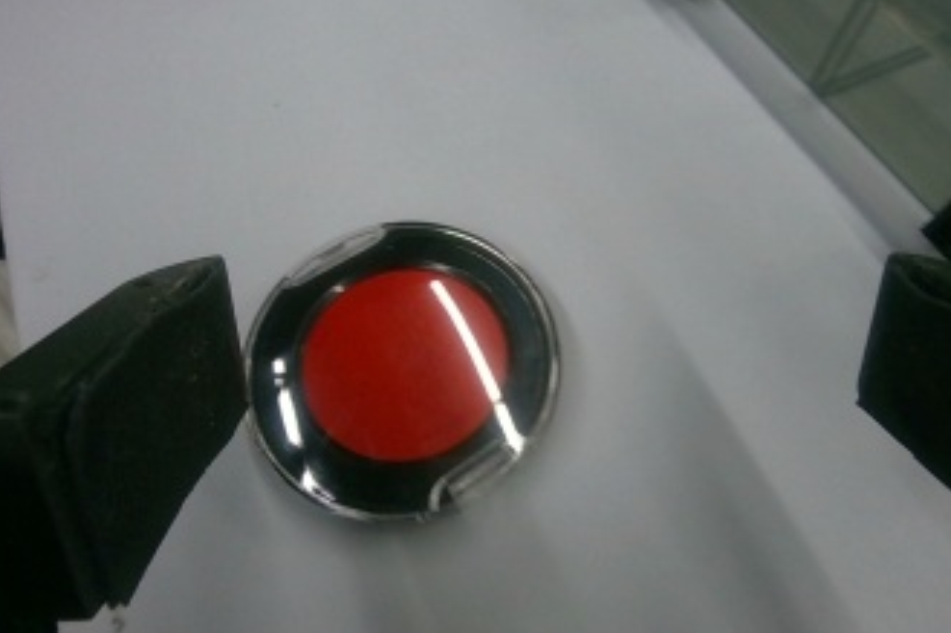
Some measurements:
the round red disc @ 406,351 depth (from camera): 4.9in
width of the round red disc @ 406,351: 1.6in
